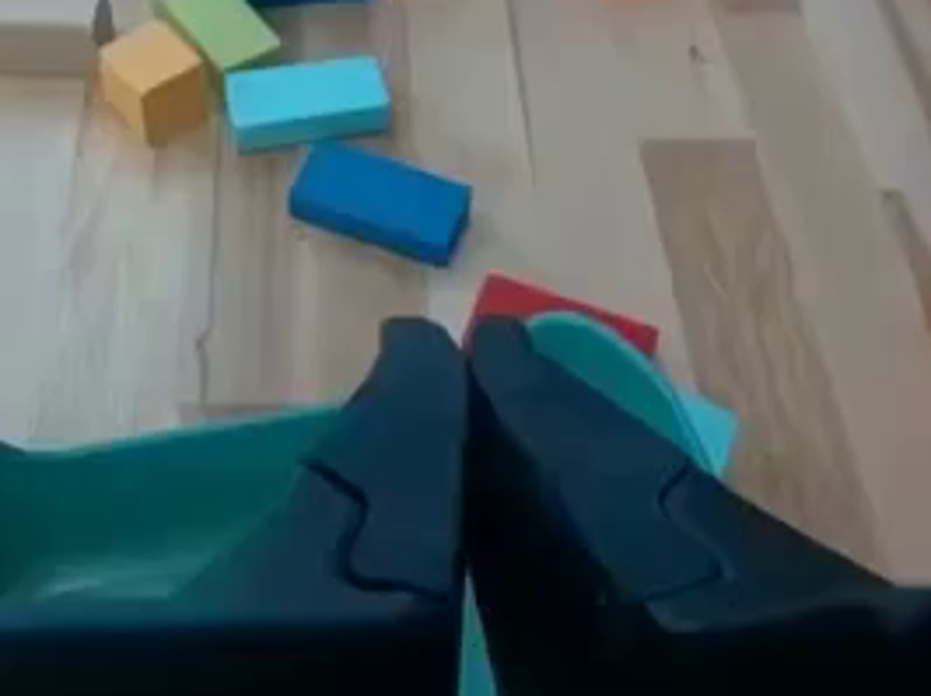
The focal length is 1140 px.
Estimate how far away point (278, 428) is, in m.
0.309
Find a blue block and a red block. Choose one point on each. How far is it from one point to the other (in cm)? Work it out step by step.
Blue block: pixel (362, 194), depth ≈ 40.5 cm
Red block: pixel (502, 288), depth ≈ 38.4 cm
Offset across the image ≈ 5.7 cm
Depth offset = 40.5 - 38.4 = 2.1 cm
Straight-line distance = √(offset across the image² + depth offset²) = √(5.7² + 2.1²) = 6.1 cm
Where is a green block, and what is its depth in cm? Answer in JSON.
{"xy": [208, 12], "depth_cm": 46.2}
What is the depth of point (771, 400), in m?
0.375
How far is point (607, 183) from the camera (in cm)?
43.0
